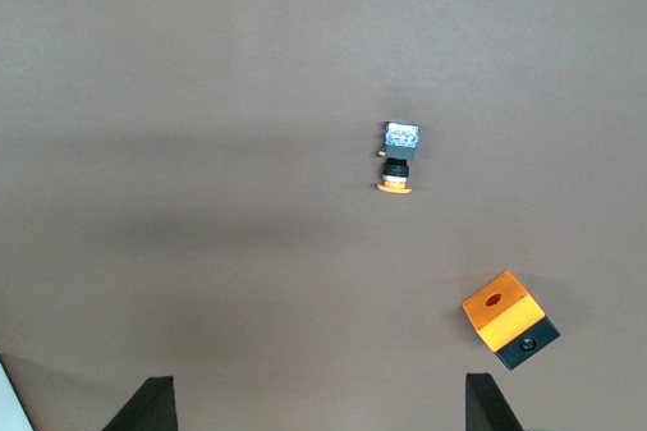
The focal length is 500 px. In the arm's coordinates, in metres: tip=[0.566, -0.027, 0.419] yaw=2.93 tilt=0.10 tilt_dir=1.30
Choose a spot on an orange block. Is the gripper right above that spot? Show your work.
Orange block: pixel (506, 317)
Spot straight below the gripper: (342, 178)
Gap right in the image ~ 0.177 m
Gap up in the image ~ -0.143 m
Image right, in the arm's axes = (cos(yaw), sin(yaw)) = (cos(2.93), sin(2.93)) = (-0.978, 0.210)
Image up, in the arm's axes = (-sin(yaw), cos(yaw)) = (-0.210, -0.978)
Move = gap right * image right + gap up * image up = 0.177 * (-0.978, 0.210) + (-0.143) * (-0.210, -0.978) = (-0.143, 0.177) m
Goal = tip + move = (0.566, -0.027) + (-0.143, 0.177) = (0.423, 0.150) m
Distance to move = sqrt((-0.143)**2 + 0.177**2) = 0.228 m
Lined up (within 0.02 m)? 0.228 >= 0.02, so no
